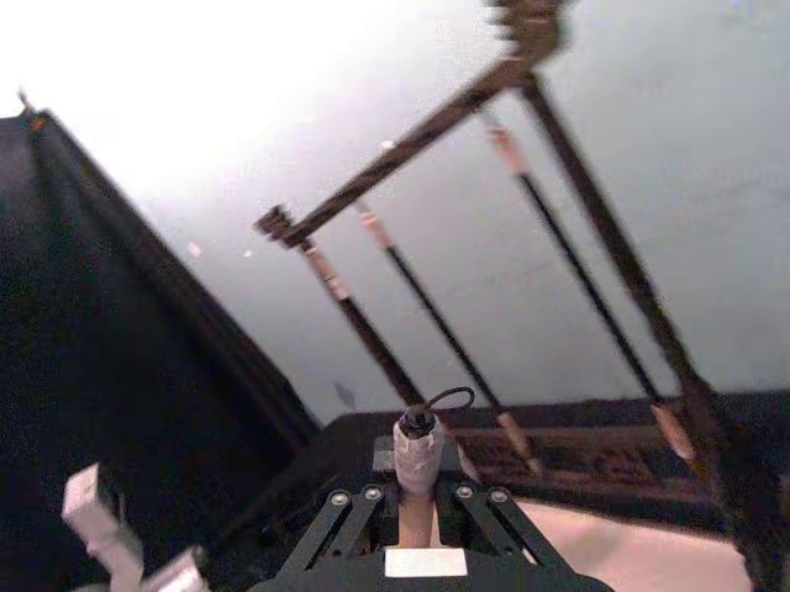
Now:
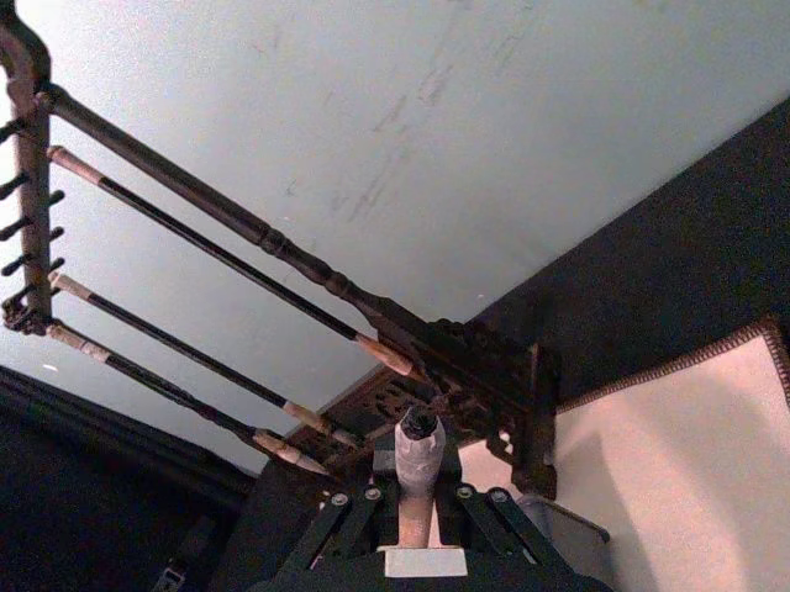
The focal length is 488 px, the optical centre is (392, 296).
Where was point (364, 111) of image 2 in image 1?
[699, 177]
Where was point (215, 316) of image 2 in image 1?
[390, 279]
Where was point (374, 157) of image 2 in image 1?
[674, 220]
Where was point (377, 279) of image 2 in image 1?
[584, 321]
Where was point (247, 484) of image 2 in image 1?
[308, 425]
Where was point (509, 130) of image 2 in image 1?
out of view
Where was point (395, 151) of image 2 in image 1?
[702, 224]
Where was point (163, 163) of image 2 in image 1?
[592, 183]
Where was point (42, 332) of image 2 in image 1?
[292, 247]
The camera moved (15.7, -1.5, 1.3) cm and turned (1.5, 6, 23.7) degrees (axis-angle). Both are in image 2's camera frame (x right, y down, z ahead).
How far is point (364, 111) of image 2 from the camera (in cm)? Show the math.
In image 1: (699, 177)
Lens distortion: small
Without the rotation = (699, 177) rotated by (-1.5, -6, -23.7) degrees = (566, 99)
Parallax in x = 566 - 364 = 202 px
Pixels from centre = 566 - 392 = 174 px
Depth = (focal length * move right - pixels from centre * move ahead) / parallax = (488 * 15.7 - 174 * 1.3) / 202 = (7661.6 - 226.2) / 202 = 7435.4 / 202 = 36.8 cm
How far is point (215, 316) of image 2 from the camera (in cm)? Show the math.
In image 1: (390, 279)
Lens distortion: small
Without the rotation = (390, 279) rotated by (-1.5, -6, -23.7) degrees = (336, 304)
Parallax in x = 336 - 215 = 121 px
Pixels from centre = 336 - 392 = -56 px
Depth = (focal length * move right - pixels from centre * move ahead) / parallax = (488 * 15.7 - (-56) * 1.3) / 121 = (7661.6 - (-72.8)) / 121 = 7734.4 / 121 = 63.9 cm
